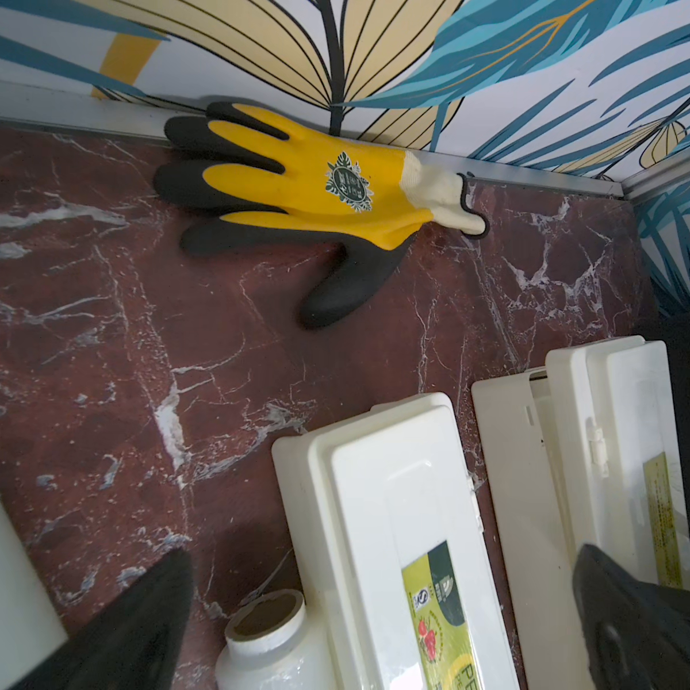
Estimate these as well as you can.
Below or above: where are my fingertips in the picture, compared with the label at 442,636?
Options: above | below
above
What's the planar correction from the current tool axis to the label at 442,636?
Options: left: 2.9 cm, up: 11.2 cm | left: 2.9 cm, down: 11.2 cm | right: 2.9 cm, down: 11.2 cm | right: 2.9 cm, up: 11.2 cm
right: 2.9 cm, down: 11.2 cm
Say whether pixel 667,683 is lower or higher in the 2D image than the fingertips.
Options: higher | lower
lower
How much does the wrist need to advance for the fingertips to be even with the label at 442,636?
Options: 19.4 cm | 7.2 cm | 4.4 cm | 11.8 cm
4.4 cm
